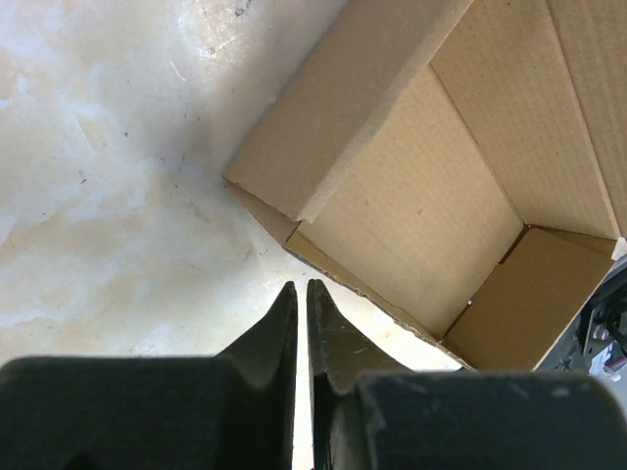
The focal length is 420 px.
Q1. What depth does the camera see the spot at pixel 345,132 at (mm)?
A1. 110 mm.

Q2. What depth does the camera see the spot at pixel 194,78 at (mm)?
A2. 129 mm.

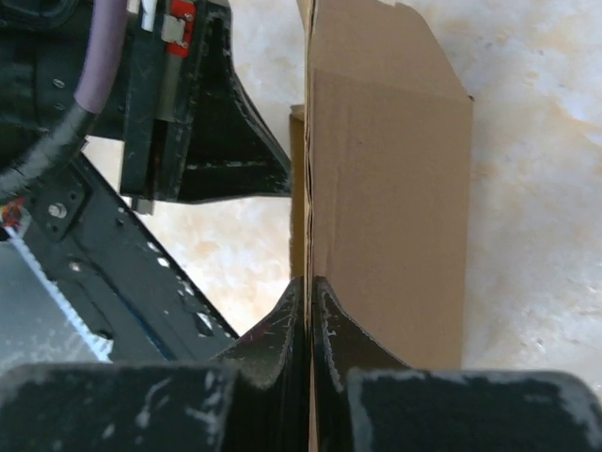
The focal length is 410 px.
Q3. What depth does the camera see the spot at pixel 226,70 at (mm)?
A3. 178 mm.

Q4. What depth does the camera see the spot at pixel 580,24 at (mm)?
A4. 211 mm.

